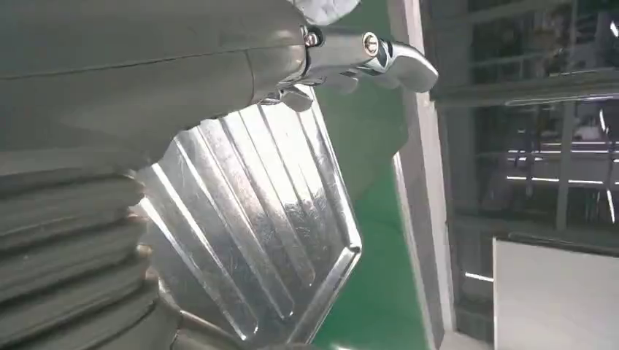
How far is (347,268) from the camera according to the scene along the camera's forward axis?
50.4 cm

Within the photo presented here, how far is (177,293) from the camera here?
0.253 meters

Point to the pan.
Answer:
(256, 219)

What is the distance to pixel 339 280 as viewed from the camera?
0.487m
